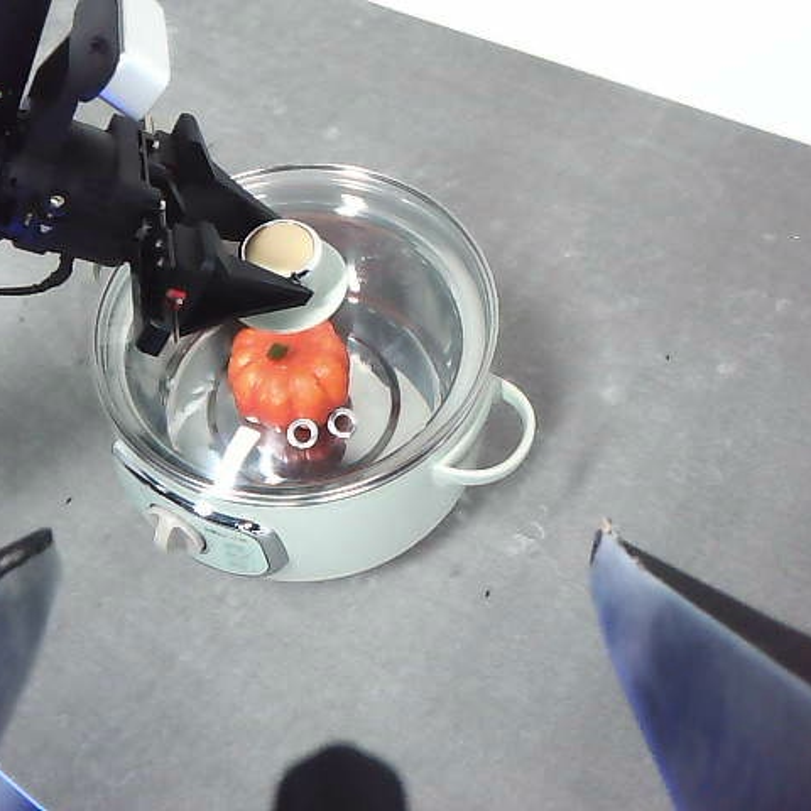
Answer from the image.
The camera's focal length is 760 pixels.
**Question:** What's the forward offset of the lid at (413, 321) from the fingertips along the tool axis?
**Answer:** 0.399 m

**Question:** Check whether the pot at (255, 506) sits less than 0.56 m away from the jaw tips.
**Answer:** yes

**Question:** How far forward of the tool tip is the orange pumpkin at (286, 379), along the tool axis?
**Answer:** 0.327 m

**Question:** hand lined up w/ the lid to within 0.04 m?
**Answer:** no

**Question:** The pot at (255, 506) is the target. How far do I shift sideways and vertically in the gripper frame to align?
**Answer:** 0.037 m to the left, then 0.120 m down

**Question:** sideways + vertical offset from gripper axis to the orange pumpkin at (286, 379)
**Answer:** 0.025 m to the left, then 0.083 m down

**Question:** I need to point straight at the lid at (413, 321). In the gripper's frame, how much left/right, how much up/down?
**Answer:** 0.060 m to the right, then 0.066 m down

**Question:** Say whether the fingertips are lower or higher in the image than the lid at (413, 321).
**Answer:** lower

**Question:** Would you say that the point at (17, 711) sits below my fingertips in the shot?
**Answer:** yes

